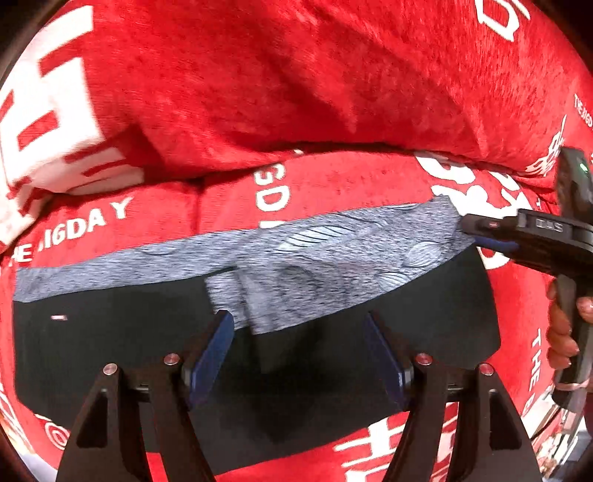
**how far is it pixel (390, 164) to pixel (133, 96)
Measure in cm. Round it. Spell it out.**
Twenty-eight centimetres

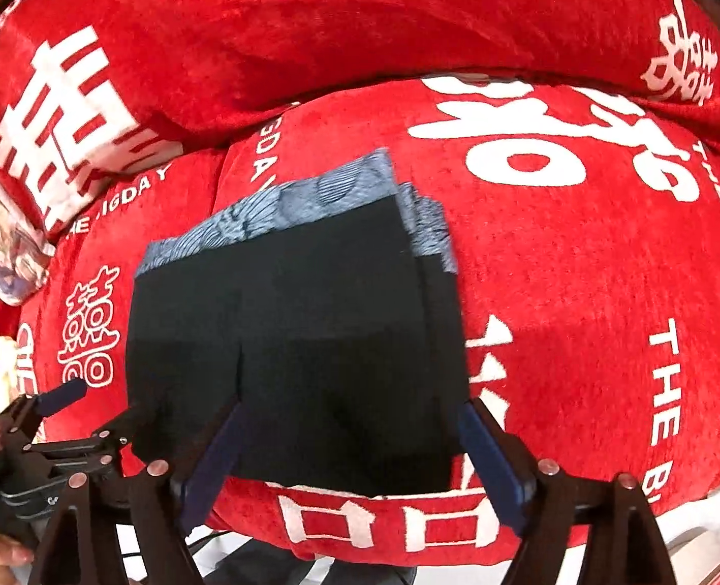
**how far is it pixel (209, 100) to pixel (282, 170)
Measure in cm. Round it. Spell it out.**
Sixteen centimetres

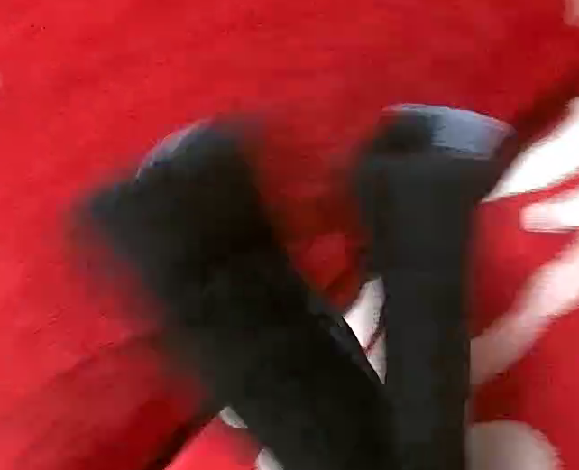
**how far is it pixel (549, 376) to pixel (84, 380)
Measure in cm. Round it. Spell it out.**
Twenty-six centimetres

